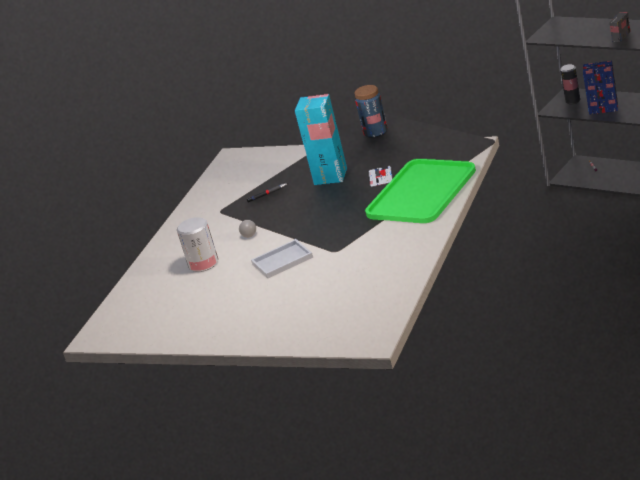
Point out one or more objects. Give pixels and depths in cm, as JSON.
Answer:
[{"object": "tray", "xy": [421, 191], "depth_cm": 348.0}, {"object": "card", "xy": [380, 176], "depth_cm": 359.9}]

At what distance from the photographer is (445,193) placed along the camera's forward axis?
135.61 inches

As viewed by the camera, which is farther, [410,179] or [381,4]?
[381,4]

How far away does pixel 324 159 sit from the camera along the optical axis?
3595 mm

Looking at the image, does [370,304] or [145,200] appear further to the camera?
[145,200]

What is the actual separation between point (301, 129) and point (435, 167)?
343 millimetres

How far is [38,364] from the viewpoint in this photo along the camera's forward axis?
499.4 cm

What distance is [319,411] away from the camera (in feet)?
14.413

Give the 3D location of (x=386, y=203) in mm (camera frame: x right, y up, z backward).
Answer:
(159, 87, -3468)

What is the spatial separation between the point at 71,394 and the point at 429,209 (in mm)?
1852

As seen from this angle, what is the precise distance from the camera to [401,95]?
6.207m

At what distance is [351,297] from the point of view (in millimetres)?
3151

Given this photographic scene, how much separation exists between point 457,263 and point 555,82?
1.362 metres

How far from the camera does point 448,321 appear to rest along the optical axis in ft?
15.261

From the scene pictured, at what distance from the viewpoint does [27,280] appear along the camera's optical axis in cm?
553.7

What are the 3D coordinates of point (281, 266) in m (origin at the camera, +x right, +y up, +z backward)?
(-0.088, -0.060, -3.306)

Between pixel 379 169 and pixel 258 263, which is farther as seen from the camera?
pixel 379 169

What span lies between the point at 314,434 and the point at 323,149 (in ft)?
3.534
